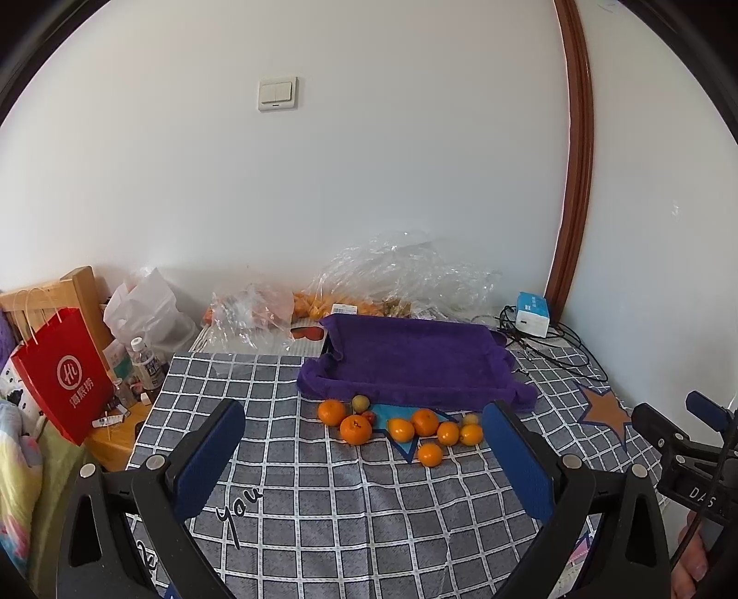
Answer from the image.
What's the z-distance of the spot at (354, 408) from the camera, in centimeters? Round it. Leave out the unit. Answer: 40
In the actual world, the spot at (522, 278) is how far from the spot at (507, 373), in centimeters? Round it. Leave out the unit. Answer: 42
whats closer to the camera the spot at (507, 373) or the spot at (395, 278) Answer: spot at (507, 373)
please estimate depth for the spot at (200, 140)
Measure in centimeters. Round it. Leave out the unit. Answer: 49
